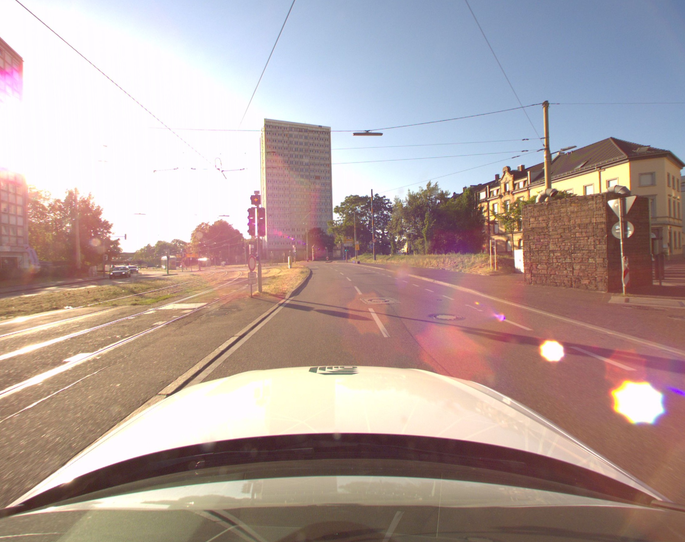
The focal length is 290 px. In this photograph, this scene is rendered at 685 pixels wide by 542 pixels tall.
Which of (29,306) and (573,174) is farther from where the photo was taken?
(573,174)

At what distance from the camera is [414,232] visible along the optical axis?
47.0 metres

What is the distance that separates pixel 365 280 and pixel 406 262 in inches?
667

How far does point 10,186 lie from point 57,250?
64.1ft

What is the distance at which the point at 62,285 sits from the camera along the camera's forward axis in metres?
25.9

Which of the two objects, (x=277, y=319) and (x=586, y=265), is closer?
(x=277, y=319)

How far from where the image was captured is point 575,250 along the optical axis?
11698 millimetres

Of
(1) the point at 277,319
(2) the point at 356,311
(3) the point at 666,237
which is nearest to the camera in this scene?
(1) the point at 277,319

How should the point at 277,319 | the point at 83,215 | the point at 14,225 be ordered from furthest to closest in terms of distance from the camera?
1. the point at 83,215
2. the point at 14,225
3. the point at 277,319

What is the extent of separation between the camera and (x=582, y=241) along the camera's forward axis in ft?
37.7

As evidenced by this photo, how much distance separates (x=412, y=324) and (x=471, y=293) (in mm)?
5728

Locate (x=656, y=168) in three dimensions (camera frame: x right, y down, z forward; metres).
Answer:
(34.20, -11.08, 33.26)

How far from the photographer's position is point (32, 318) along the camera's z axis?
805 centimetres

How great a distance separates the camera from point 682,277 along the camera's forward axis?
16.3 m

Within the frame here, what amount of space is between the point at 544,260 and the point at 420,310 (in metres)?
7.88

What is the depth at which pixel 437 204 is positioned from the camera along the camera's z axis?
48102 millimetres

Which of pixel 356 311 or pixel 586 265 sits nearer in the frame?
pixel 356 311

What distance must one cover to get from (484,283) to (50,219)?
72500 mm

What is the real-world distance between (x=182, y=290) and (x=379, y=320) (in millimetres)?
11693

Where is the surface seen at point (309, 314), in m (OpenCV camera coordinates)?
(-0.89, 1.13, 7.89)

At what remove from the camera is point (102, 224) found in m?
61.2

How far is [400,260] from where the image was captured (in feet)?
119

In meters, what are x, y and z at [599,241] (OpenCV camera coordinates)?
(9.24, -1.09, 11.03)
